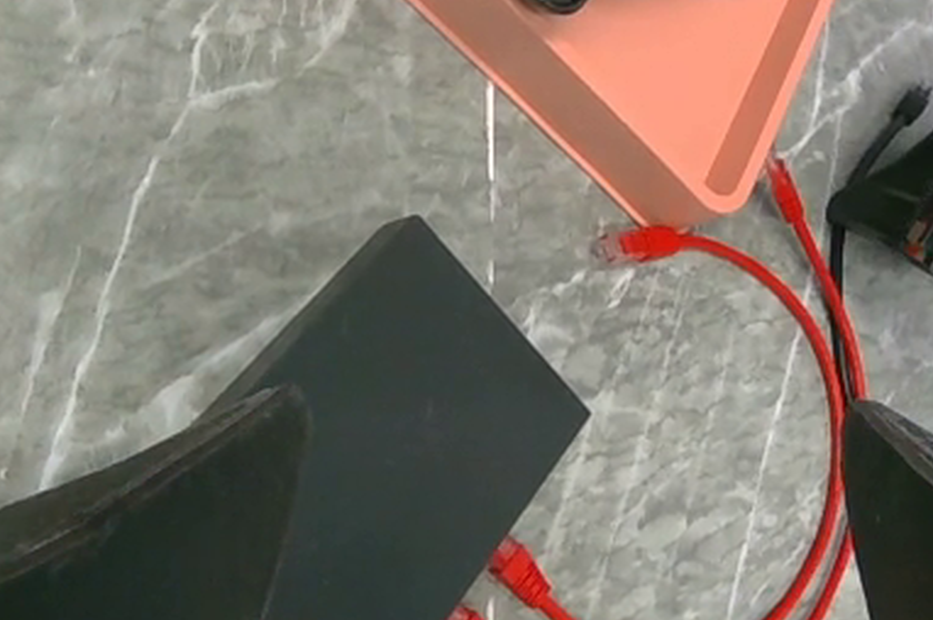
Relative to the gripper, the orange tray @ (663,86) is on the right.
Ignoring sideways offset, the orange tray @ (663,86) is ahead of the fingertips along the approach axis by 0.247 m.
Along the gripper's pointing direction, the red plug @ (516,565) lies ahead of the fingertips by 0.063 m.
The red plug @ (516,565) is positioned to the gripper's left.
